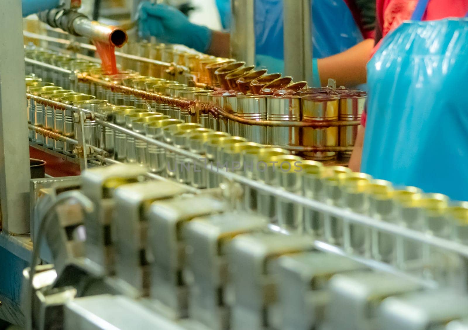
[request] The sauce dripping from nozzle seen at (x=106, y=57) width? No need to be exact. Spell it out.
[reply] Three centimetres.
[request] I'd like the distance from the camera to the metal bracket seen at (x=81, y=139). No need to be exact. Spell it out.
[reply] One hundred forty-one centimetres.
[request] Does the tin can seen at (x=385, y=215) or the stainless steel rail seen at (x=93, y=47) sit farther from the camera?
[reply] The stainless steel rail.
